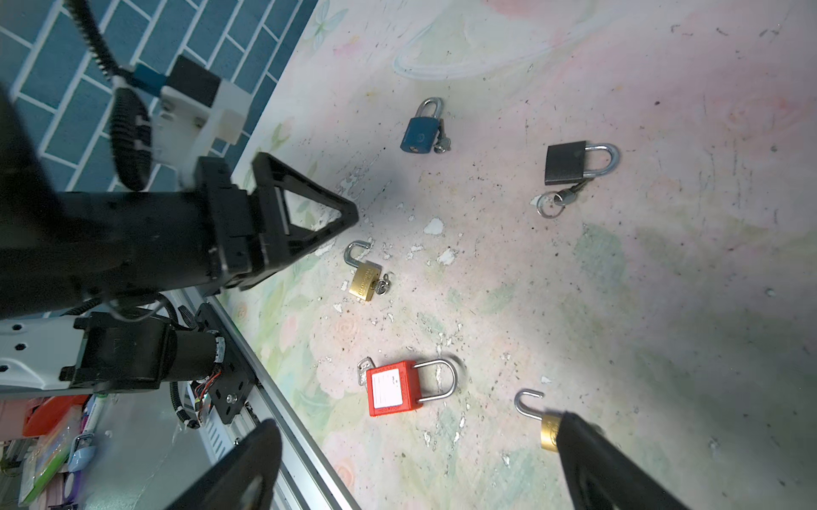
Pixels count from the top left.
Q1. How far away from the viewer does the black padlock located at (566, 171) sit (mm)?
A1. 232 millimetres.

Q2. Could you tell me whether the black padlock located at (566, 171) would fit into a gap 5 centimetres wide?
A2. Yep.

